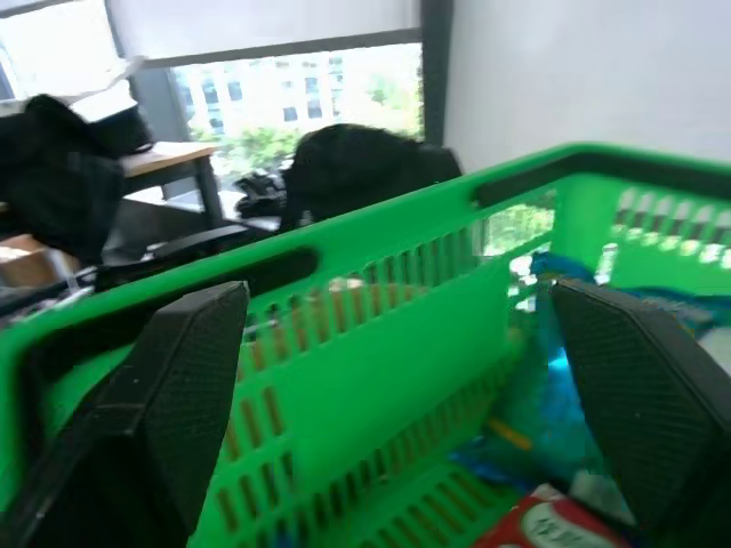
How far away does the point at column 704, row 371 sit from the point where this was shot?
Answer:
66 millimeters
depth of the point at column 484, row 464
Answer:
294 millimeters
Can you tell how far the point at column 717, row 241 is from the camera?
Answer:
274 millimeters
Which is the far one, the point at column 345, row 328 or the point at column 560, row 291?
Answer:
the point at column 345, row 328
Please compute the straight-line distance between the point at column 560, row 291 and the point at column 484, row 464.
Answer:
228 millimeters
